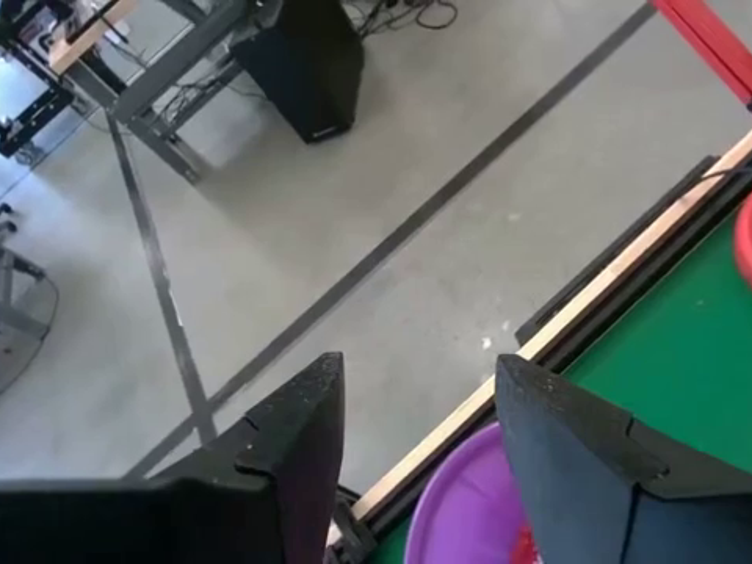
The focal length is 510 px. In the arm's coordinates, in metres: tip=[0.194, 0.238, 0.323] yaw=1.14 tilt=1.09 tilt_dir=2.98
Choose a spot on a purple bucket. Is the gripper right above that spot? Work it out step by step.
Purple bucket: pixel (470, 519)
Going straight down, the gripper lands: below the picture
Gap right in the picture ≈ -0.069 m
Gap up in the picture ≈ 0.030 m
Picture right, in the arm's axes = (cos(yaw), sin(yaw)) = (cos(1.14), sin(1.14)) = (0.418, 0.909)
Picture up, in the arm's axes = (-sin(yaw), cos(yaw)) = (-0.909, 0.418)
Move = gap right × picture right + gap up × picture up = -0.069 × (0.418, 0.909) + 0.030 × (-0.909, 0.418) = (-0.056, -0.050) m
Target = tip + move = (0.194, 0.238) + (-0.056, -0.050) = (0.138, 0.188) m
Distance to move = √((-0.056)² + (-0.050)²) = 0.075 m
Lined up (within 0.02 m)? 0.075 ≥ 0.02, so no
